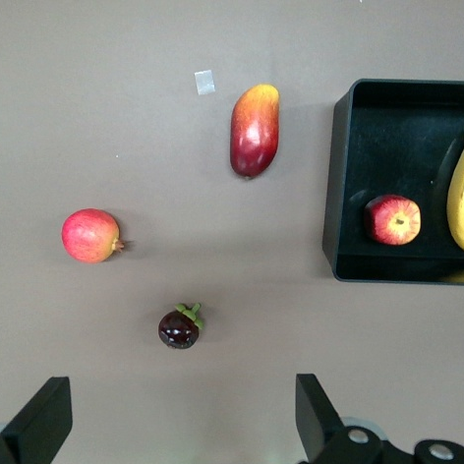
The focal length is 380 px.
the apple at (390, 215) distance along gripper axis	341 mm
the apple at (390, 215) left or right of hand	Right
